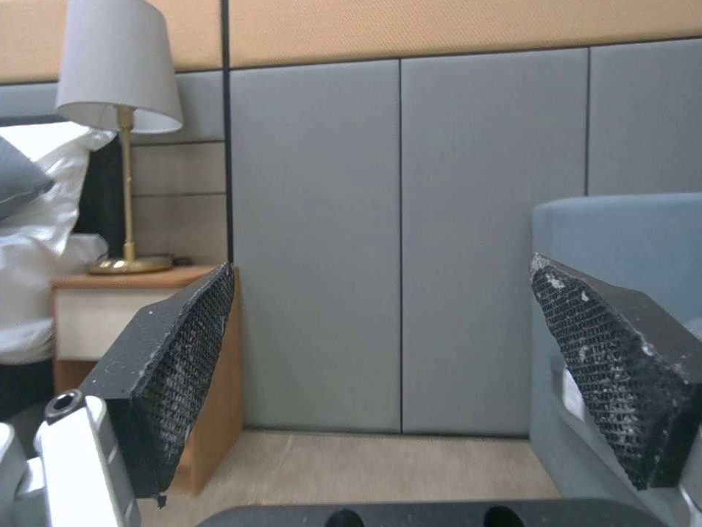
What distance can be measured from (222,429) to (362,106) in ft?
2.798

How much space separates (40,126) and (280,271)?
745 mm

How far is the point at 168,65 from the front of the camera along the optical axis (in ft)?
3.283

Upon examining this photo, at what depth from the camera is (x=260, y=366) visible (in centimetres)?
122.3

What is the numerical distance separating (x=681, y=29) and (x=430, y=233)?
71.6cm

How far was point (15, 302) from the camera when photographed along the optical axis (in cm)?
87.2

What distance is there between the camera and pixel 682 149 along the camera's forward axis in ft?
3.025

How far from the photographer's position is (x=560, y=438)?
90.6 cm

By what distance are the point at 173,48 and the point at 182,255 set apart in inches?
19.04

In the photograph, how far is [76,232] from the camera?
1.142 meters

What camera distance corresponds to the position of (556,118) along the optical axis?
3.124 ft

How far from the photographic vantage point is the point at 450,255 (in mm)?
1059

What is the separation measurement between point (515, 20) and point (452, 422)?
35.17 inches

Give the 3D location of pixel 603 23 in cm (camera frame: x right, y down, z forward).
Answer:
(64.3, -45.9, 90.0)

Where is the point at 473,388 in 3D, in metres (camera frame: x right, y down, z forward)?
(0.385, 0.295, 1.121)

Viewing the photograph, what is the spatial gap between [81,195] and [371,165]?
928 mm

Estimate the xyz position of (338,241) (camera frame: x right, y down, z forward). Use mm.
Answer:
(-39, -52, 1103)

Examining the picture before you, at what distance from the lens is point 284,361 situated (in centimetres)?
120.6
